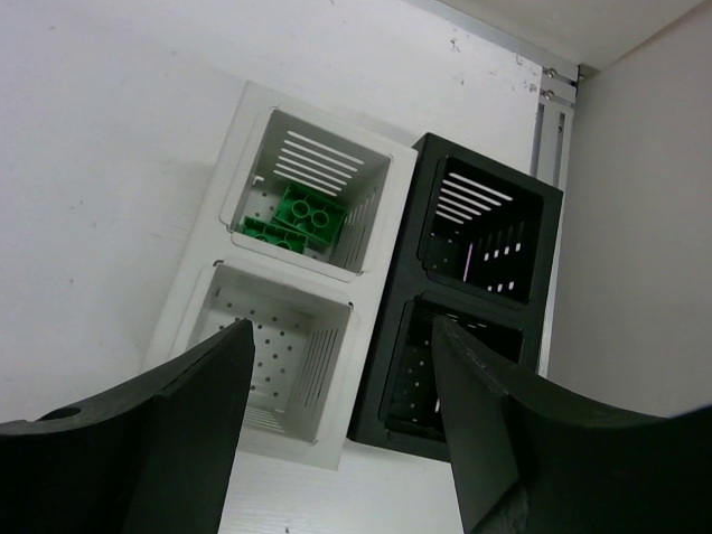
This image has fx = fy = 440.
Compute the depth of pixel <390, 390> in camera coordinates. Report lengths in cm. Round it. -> 24
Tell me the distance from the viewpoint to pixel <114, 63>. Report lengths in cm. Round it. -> 35
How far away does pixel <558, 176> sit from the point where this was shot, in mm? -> 495
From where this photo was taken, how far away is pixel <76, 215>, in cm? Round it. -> 32
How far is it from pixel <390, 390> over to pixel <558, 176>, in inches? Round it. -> 15
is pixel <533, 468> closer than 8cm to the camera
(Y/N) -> Y
